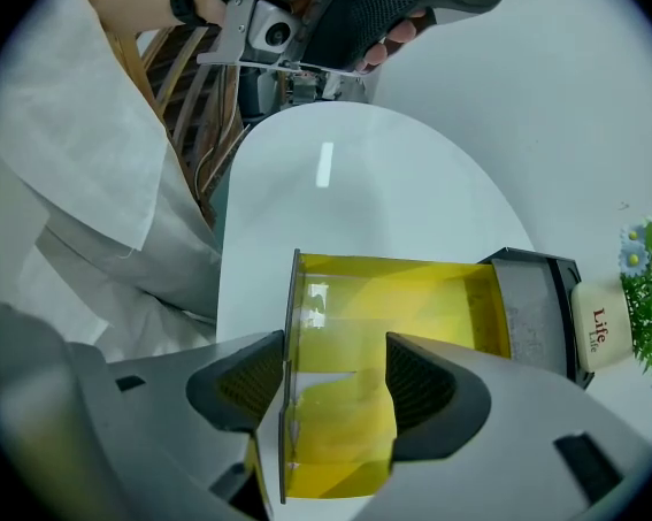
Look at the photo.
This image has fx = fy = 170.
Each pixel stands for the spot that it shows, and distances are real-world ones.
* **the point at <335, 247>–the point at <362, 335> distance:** 9.7 cm
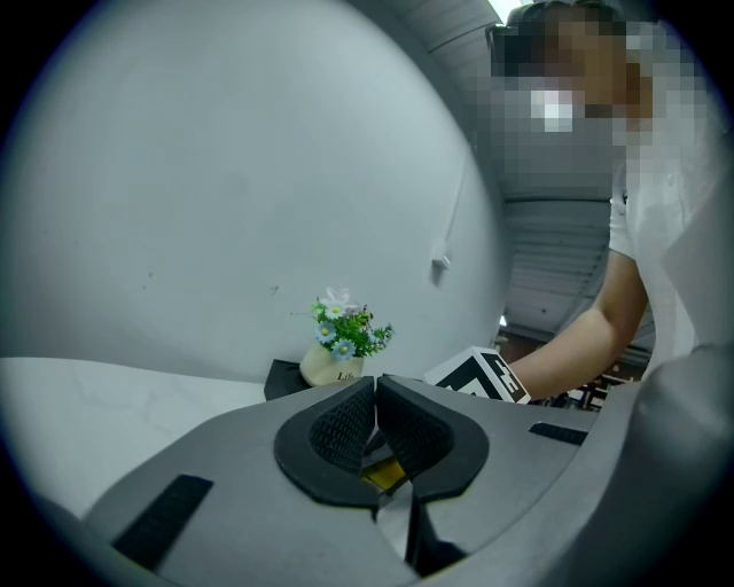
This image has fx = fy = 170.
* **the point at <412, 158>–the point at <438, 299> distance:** 58.1 cm
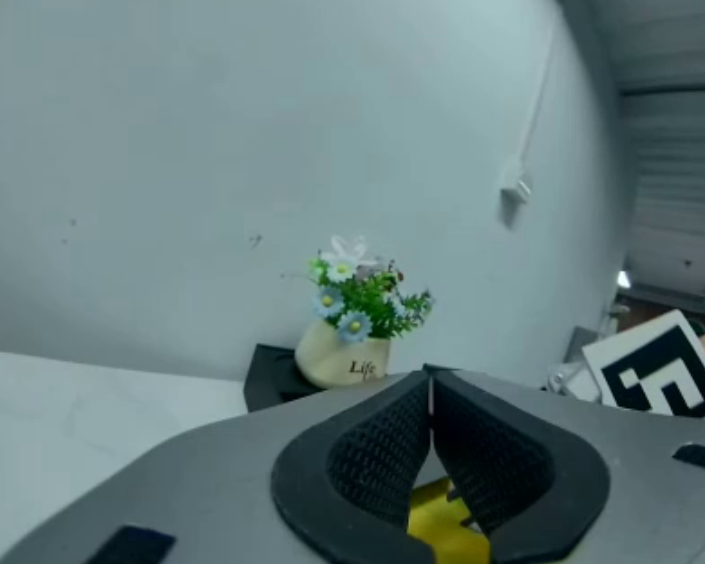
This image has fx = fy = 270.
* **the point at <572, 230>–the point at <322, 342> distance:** 108.4 cm
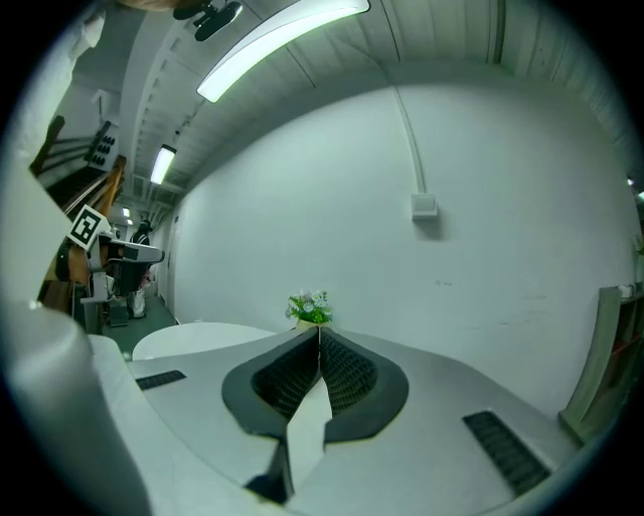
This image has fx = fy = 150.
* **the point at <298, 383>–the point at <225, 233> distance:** 132.2 cm
